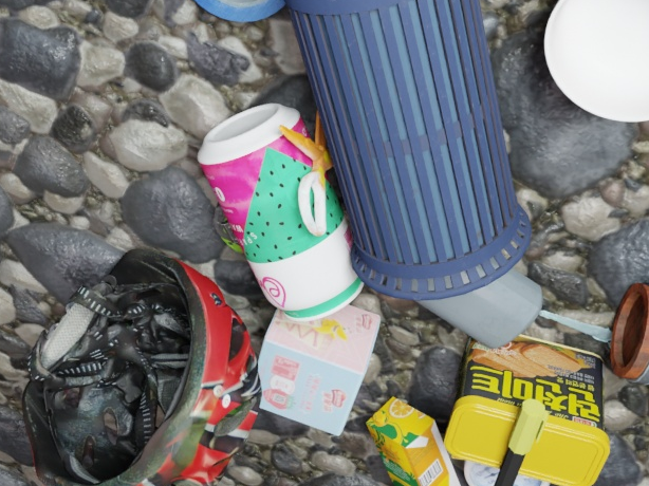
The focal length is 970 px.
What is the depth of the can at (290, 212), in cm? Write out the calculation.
Opposite edges: (246, 110), (318, 319)
Physical span ≈ 18.0 cm
Span in the image = √((318 − 246)² + (319 − 110)²) = 221 px
Distance = focal length × physical span / span in the image = 970 × 18.0 / 221 = 79.0 cm
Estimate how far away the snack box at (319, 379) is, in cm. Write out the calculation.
Opposite edges: (352, 305), (310, 427)
Physical span ≈ 12.0 cm
Span in the image = √((352 − 310)² + (427 − 305)²) = 129 px
Distance = focal length × physical span / span in the image = 970 × 12.0 / 129 = 90.2 cm
